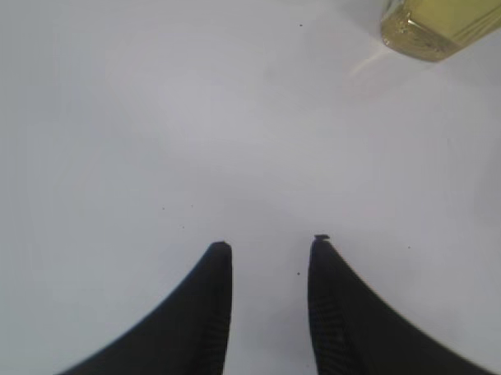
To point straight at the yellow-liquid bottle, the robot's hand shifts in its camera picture up.
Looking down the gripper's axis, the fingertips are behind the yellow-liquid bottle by 0.173m.
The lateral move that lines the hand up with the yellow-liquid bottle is 0.104m to the right.
